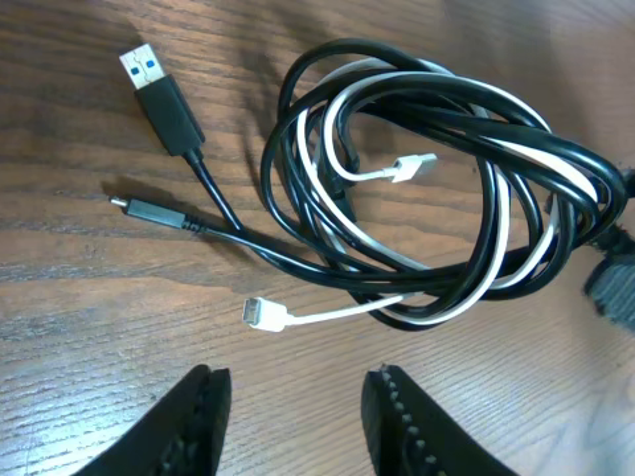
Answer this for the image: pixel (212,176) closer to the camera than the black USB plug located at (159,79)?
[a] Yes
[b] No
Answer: [b] No
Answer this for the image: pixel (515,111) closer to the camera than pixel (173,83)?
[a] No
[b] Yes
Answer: [b] Yes
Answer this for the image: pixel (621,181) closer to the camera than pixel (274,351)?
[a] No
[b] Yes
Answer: [b] Yes
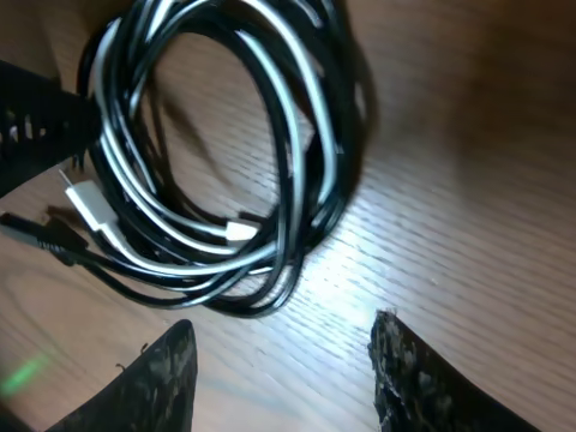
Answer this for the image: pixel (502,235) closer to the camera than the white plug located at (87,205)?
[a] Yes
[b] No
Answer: [a] Yes
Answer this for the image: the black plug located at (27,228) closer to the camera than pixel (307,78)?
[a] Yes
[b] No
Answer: [b] No
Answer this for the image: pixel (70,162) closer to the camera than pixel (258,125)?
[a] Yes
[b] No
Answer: [b] No
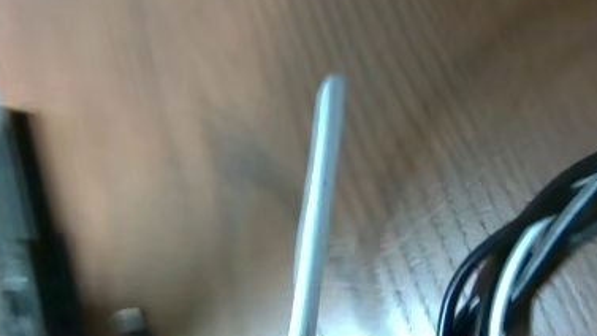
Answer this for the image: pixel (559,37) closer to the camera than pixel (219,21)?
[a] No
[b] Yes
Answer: [b] Yes
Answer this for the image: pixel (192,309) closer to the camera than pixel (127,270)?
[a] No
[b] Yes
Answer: [b] Yes
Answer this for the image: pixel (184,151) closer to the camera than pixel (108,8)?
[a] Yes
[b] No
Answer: [a] Yes
